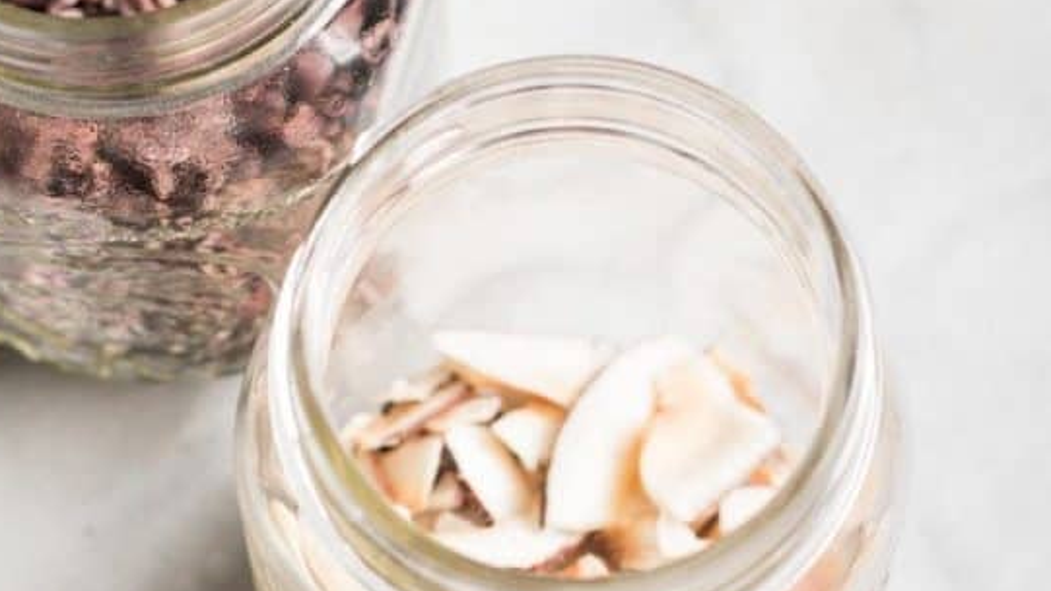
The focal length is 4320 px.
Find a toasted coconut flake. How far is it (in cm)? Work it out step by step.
Pixel: (607, 440)
Edges: (564, 527), (653, 343)
Size in the image = √((653 - 564)² + (527 - 343)²) = 204 px
Physical size ≈ 3.1 cm
Depth = focal length · physical size / size in the image = 4320 · 3.1 / 204 = 65.6 cm
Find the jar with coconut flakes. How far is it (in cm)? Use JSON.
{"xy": [574, 453], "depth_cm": 64.7}
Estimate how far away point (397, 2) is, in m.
0.621
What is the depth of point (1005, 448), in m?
0.686
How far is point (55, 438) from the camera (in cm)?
68.1
